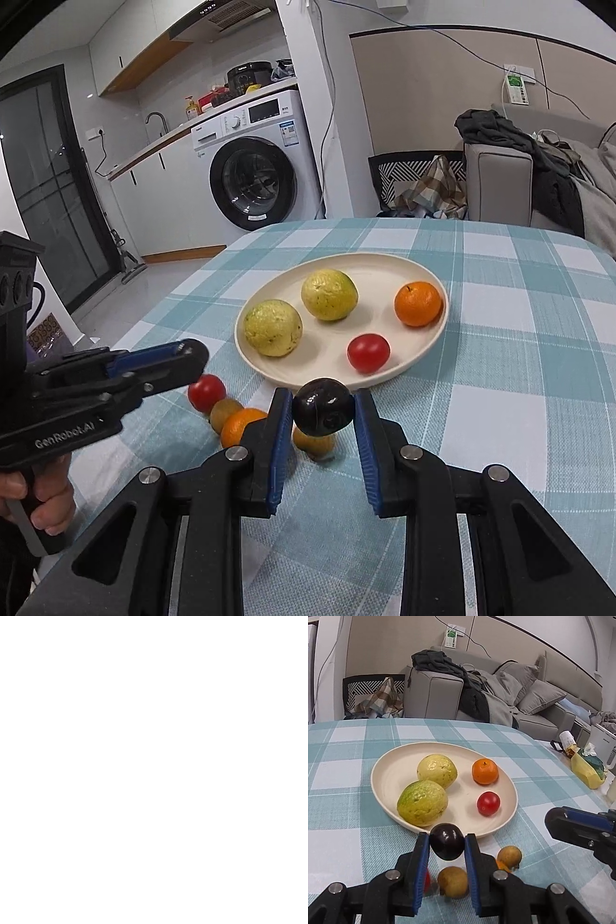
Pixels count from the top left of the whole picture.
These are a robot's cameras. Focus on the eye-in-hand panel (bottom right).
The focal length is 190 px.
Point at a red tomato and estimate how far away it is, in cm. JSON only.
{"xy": [488, 803], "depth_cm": 22.3}
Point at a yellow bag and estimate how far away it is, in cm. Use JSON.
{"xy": [587, 771], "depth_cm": 53.7}
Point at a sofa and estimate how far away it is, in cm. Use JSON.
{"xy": [535, 725], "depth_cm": 120.2}
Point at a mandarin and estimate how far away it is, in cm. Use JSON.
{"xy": [484, 771], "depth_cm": 27.0}
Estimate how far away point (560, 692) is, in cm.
118.5
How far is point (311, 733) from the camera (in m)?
0.333
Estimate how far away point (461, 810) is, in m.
0.237
